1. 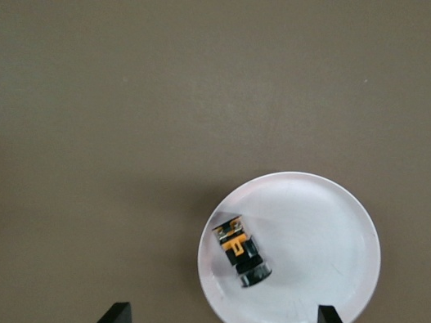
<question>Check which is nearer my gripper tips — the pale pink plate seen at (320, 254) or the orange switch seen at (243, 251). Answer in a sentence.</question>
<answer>Comparing the pale pink plate seen at (320, 254) with the orange switch seen at (243, 251), the fingertips are nearer to the orange switch.</answer>
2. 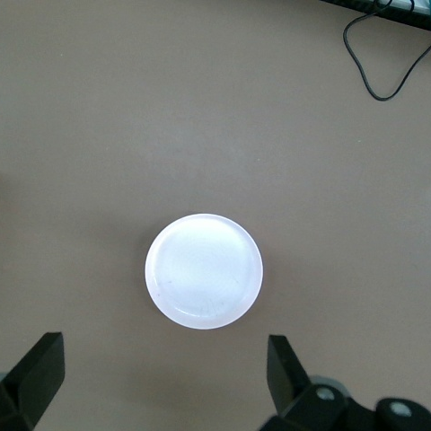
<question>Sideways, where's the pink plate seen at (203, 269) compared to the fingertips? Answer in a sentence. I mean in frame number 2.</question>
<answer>In the left-right direction, the pink plate seen at (203, 269) is displaced from the claw by 33mm to the right.</answer>
